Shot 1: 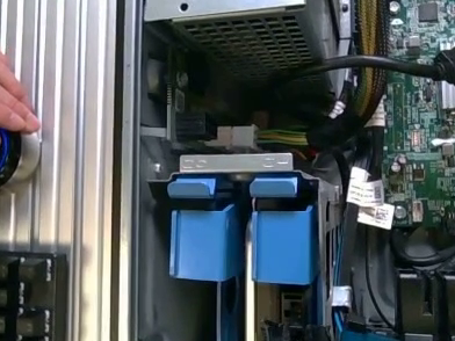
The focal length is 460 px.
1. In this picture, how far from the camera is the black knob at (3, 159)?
Around 14.5 inches.
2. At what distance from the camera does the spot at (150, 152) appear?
Around 7.6 inches.
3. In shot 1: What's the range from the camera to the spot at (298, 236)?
Around 6.5 inches.
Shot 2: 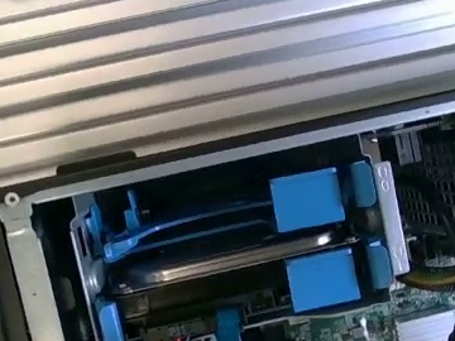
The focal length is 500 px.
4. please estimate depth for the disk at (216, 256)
Around 7.8 inches.
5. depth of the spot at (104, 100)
Around 13.4 inches.
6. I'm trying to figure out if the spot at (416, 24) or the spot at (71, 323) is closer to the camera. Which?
The spot at (71, 323).
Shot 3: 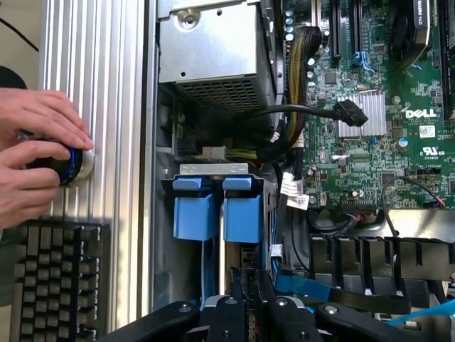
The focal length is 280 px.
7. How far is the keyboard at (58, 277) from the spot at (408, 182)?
Around 16.2 inches.
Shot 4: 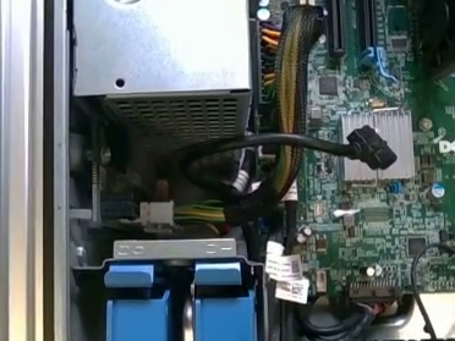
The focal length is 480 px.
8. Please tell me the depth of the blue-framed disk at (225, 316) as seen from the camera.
Around 6.6 inches.
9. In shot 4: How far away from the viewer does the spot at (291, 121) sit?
Around 9.5 inches.
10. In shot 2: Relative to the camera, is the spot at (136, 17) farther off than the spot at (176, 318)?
Yep.
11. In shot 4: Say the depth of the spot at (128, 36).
Around 6.9 inches.
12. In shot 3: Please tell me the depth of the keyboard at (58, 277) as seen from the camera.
Around 13.4 inches.
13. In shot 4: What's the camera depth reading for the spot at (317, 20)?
Around 10.0 inches.
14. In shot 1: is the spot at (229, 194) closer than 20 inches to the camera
Yep.
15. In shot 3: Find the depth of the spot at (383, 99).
Around 10.9 inches.
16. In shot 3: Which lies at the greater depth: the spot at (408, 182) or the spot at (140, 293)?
The spot at (140, 293).
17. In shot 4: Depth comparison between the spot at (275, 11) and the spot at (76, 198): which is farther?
The spot at (275, 11).
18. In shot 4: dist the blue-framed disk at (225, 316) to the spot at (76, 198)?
Around 2.8 inches.
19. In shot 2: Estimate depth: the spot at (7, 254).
Around 6.6 inches.
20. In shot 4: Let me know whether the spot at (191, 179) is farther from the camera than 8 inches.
Yep.
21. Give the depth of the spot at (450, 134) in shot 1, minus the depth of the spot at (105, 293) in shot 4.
3.6 inches.
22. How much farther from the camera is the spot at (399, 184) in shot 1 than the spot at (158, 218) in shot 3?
3.8 inches.
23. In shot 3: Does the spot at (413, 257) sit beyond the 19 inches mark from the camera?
Nope.
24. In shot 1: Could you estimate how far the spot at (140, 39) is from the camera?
Around 7.1 inches.
